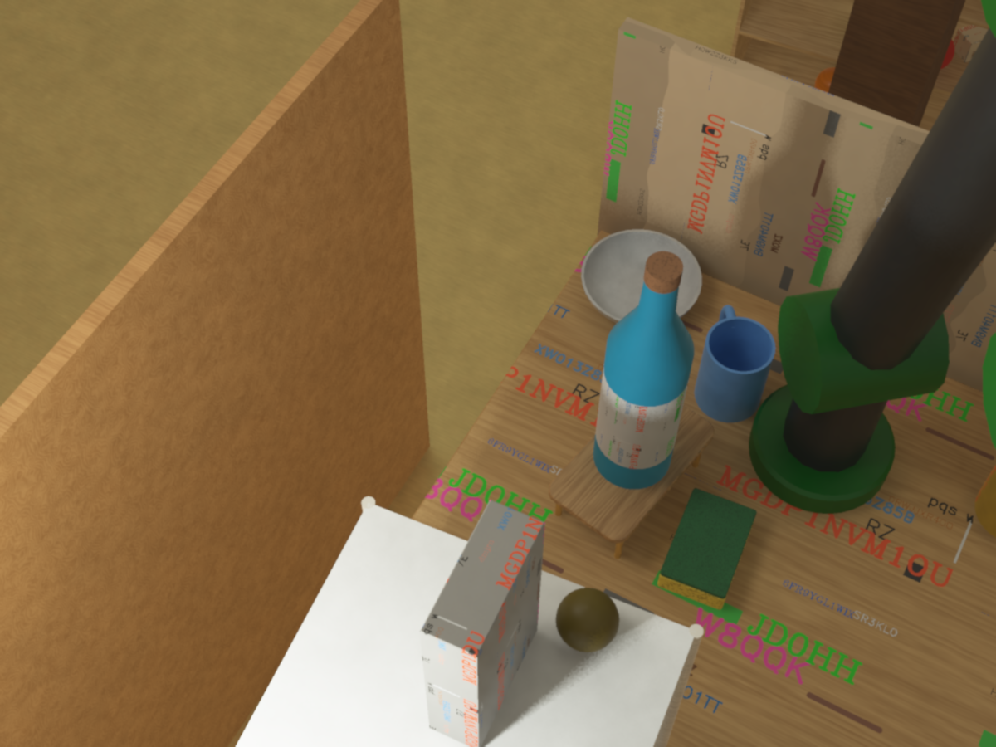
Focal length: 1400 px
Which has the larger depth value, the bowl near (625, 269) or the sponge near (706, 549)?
The bowl
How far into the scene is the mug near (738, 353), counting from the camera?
1.46 metres
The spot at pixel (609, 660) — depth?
1.00 metres
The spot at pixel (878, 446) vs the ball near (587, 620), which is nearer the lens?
The ball near (587, 620)
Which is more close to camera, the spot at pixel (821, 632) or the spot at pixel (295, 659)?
The spot at pixel (295, 659)
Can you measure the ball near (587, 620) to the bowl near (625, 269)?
0.66 metres
